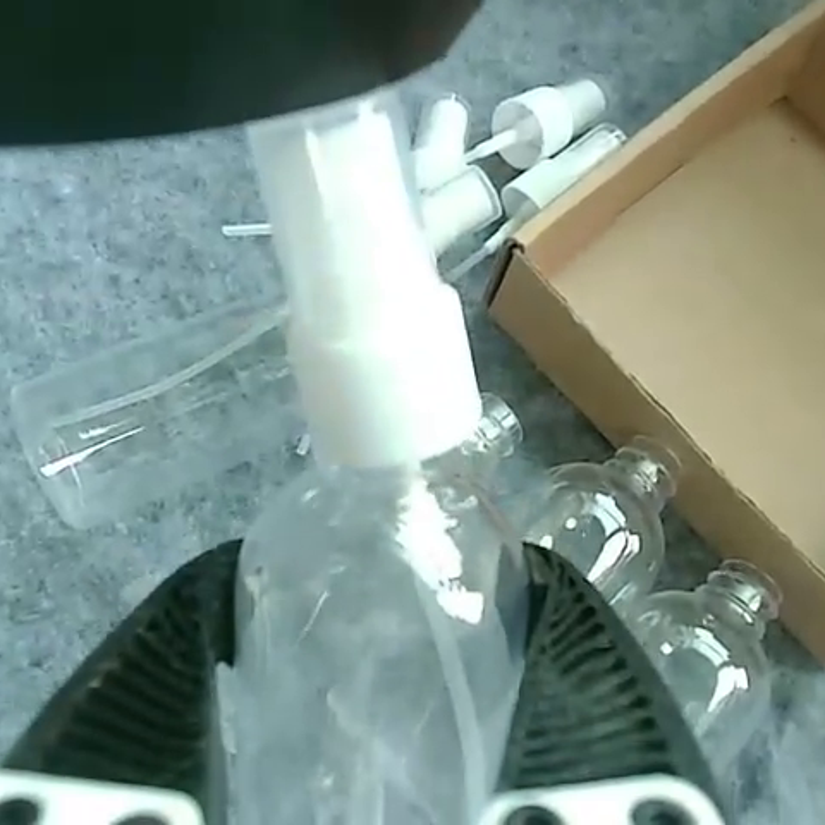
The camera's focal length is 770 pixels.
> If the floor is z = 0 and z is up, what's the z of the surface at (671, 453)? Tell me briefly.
It's 26 millimeters up.
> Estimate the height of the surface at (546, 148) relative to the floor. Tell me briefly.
Its height is 17 millimeters.
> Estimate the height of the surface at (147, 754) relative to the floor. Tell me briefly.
Its height is 129 millimeters.
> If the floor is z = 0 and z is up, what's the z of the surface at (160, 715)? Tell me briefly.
It's 124 millimeters up.
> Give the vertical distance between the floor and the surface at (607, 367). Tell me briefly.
Its height is 33 millimeters.
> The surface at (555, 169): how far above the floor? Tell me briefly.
Its height is 18 millimeters.
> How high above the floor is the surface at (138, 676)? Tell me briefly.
Its height is 121 millimeters.
